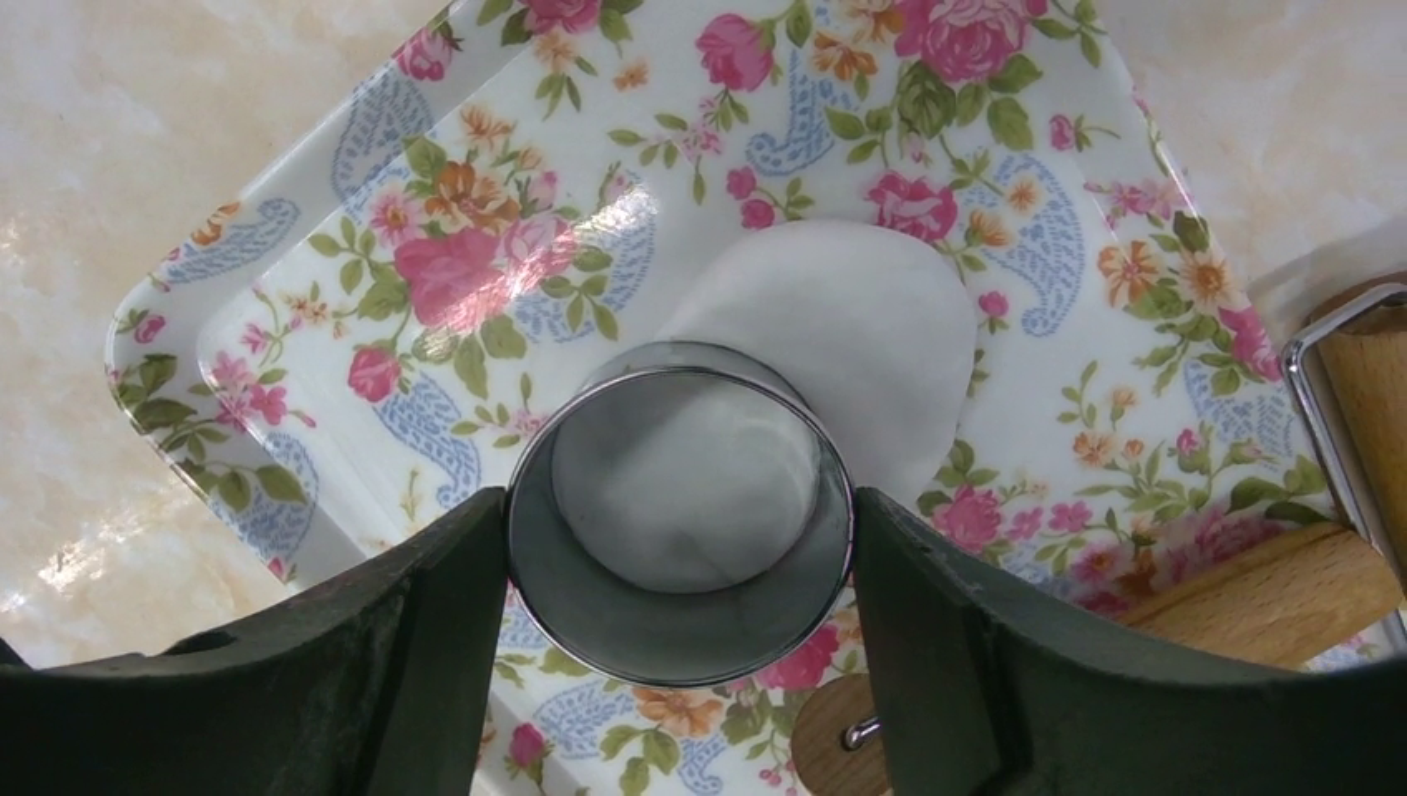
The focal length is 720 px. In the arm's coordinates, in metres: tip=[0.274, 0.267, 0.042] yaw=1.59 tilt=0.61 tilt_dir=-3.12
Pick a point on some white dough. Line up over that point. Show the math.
White dough: pixel (686, 456)
Where the gripper would land: (685, 486)
Offset right in the image ≈ 0.000 m
Offset up in the image ≈ 0.007 m
Image right, in the arm's axes = (cos(yaw), sin(yaw)) = (cos(1.59), sin(1.59)) = (-0.019, 1.000)
Image up, in the arm's axes = (-sin(yaw), cos(yaw)) = (-1.000, -0.019)
Move = offset right * image right + offset up * image up = 0.000 * (-0.019, 1.000) + 0.007 * (-1.000, -0.019) = (-0.007, 0.000) m
Target = tip + move = (0.274, 0.267) + (-0.007, 0.000) = (0.267, 0.267) m
Length of the move = sqrt((-0.007)^2 + 0.000^2) = 0.007 m
Lined up already (within 0.02 m)? 0.007 < 0.02, so yes
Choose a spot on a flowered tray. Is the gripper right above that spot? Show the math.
Flowered tray: pixel (472, 241)
Where the gripper would land: (685, 486)
Offset right in the image ≈ -0.048 m
Offset up in the image ≈ 0.052 m
Image right, in the arm's axes = (cos(yaw), sin(yaw)) = (cos(1.59), sin(1.59)) = (-0.019, 1.000)
Image up, in the arm's axes = (-sin(yaw), cos(yaw)) = (-1.000, -0.019)
Move = offset right * image right + offset up * image up = -0.048 * (-0.019, 1.000) + 0.052 * (-1.000, -0.019) = (-0.051, -0.049) m
Target = tip + move = (0.274, 0.267) + (-0.051, -0.049) = (0.223, 0.218) m
Length of the move = sqrt((-0.051)^2 + (-0.049)^2) = 0.071 m
Lined up (within 0.02 m)? 0.071 >= 0.02, so no
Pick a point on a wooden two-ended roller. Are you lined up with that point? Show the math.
Wooden two-ended roller: pixel (1286, 597)
Where the gripper would land: (685, 486)
Offset right in the image ≈ 0.133 m
Offset up in the image ≈ -0.022 m
Image right, in the arm's axes = (cos(yaw), sin(yaw)) = (cos(1.59), sin(1.59)) = (-0.019, 1.000)
Image up, in the arm's axes = (-sin(yaw), cos(yaw)) = (-1.000, -0.019)
Move = offset right * image right + offset up * image up = 0.133 * (-0.019, 1.000) + (-0.022) * (-1.000, -0.019) = (0.019, 0.133) m
Target = tip + move = (0.274, 0.267) + (0.019, 0.133) = (0.293, 0.400) m
Length of the move = sqrt(0.019^2 + 0.133^2) = 0.134 m
Lined up (within 0.02 m)? 0.134 >= 0.02, so no
